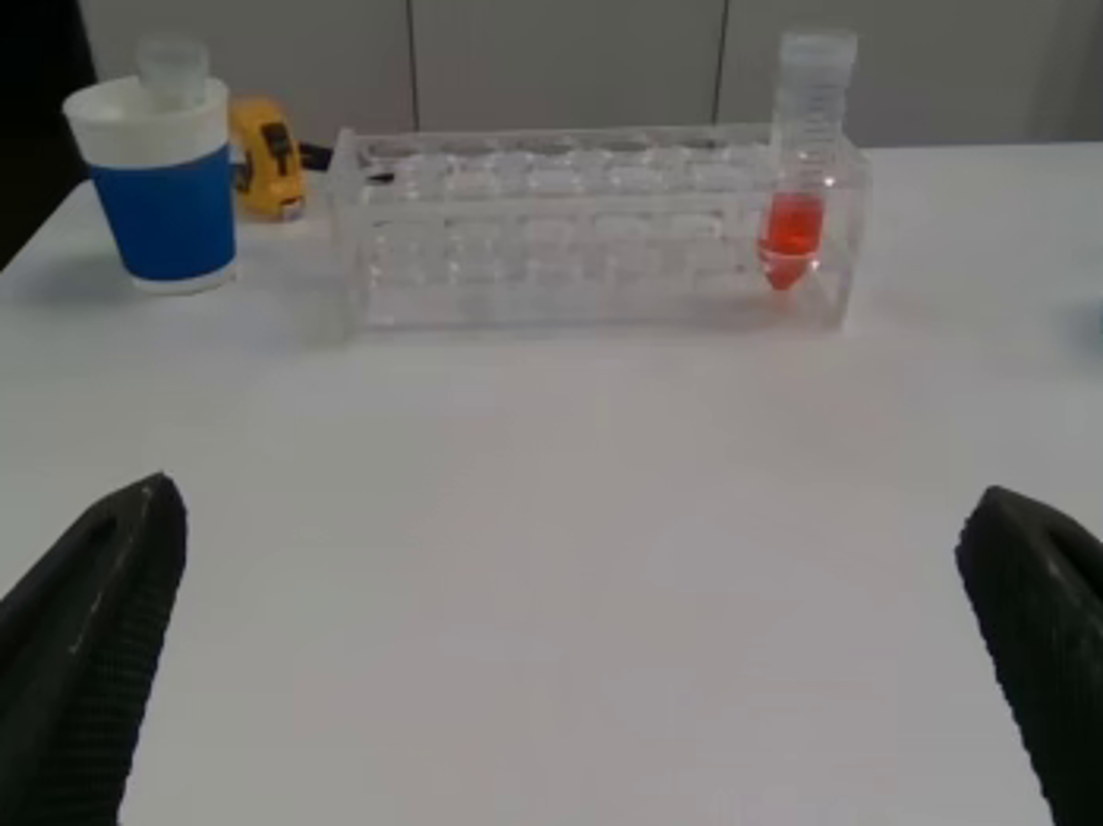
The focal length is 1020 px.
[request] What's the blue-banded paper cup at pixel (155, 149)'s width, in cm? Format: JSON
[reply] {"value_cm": 6}
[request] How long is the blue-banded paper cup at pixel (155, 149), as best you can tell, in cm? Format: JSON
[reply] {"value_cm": 10}
